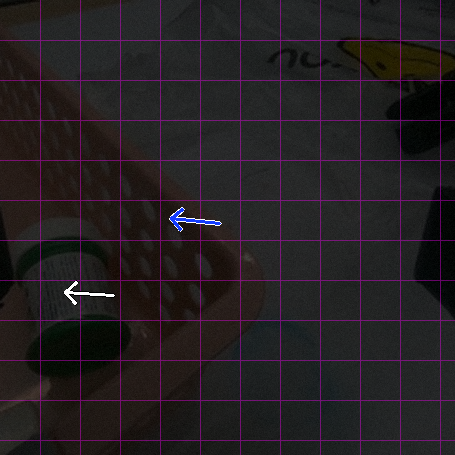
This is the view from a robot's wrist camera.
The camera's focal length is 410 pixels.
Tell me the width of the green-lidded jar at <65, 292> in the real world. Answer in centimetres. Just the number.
3.2
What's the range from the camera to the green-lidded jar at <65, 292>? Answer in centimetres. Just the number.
15.5
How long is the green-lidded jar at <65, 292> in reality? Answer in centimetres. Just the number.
6.6
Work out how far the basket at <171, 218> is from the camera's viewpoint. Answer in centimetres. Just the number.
13.5
